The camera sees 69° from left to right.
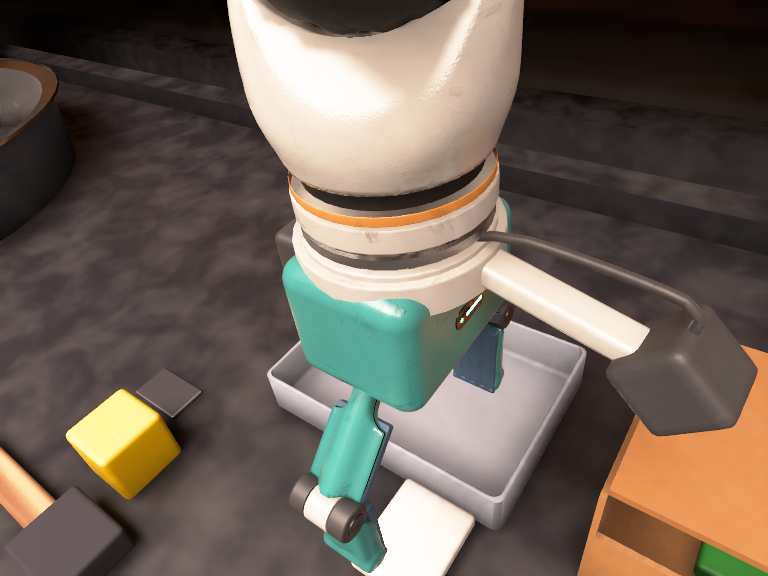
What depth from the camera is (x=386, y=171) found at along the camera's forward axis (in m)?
0.133

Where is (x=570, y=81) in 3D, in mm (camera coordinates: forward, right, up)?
(839, 281, 311)

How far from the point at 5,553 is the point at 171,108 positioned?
2.296 ft

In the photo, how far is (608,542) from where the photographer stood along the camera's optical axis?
25.8 centimetres

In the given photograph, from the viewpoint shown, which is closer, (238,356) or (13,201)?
(238,356)

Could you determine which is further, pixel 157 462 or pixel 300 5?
pixel 157 462

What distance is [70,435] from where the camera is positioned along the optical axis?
1.158 feet

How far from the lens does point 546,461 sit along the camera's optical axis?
1.155 feet

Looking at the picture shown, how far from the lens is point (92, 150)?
0.788 m

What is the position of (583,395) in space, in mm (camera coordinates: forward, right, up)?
(386, 138, -74)

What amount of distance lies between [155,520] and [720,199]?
511 millimetres

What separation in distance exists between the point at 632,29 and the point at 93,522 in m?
0.817

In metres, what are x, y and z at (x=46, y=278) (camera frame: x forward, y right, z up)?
(0.564, -0.341, 0.010)

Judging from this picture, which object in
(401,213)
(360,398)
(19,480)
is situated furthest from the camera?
(19,480)

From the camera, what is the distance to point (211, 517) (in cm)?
34.9

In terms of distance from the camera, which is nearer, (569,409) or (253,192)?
(569,409)

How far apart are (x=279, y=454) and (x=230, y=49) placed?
1072mm

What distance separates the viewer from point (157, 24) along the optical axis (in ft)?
4.400

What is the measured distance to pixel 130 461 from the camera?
350 millimetres

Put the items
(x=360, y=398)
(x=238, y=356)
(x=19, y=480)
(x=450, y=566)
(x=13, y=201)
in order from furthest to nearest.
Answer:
(x=13, y=201) > (x=238, y=356) > (x=19, y=480) > (x=450, y=566) > (x=360, y=398)

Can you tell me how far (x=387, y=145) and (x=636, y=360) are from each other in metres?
0.082

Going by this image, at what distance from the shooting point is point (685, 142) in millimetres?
717

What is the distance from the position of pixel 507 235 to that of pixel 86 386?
40.8 centimetres
